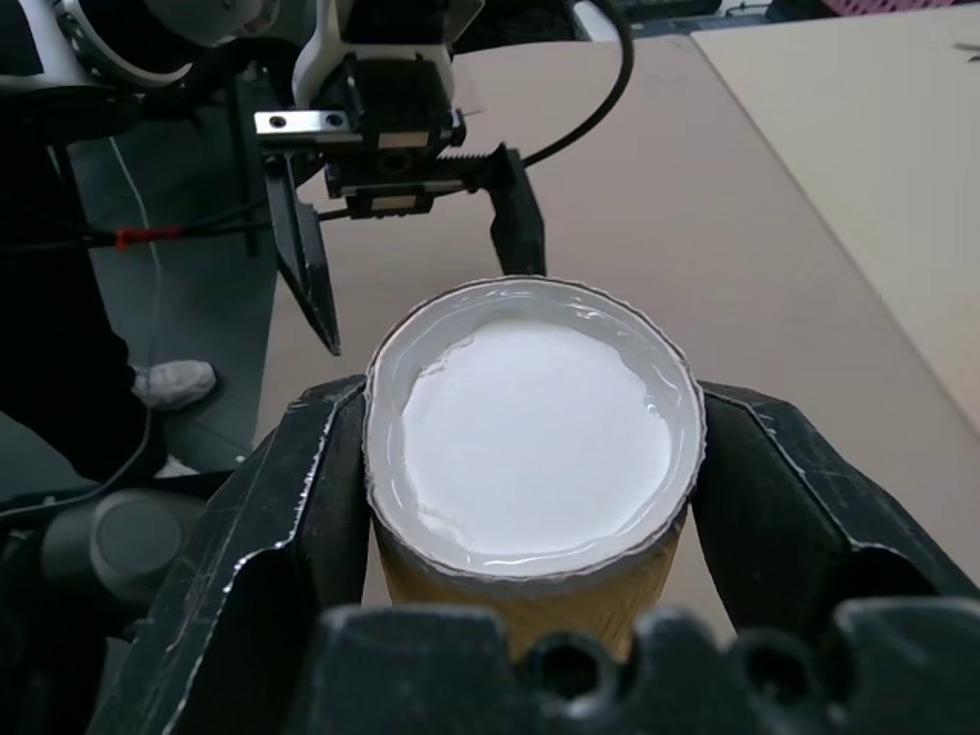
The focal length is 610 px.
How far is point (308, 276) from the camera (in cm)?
20.3
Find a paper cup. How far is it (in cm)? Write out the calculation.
Location: (536, 421)
Endpoints: (366, 463), (696, 468)
Span in the image = √((696 - 366)² + (468 - 463)²) = 330 px
Real span ≈ 4.7 cm
Depth = focal length × real span / span in the image = 610 × 4.7 / 330 = 8.7 cm
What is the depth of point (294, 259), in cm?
20.5
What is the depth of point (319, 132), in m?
0.212
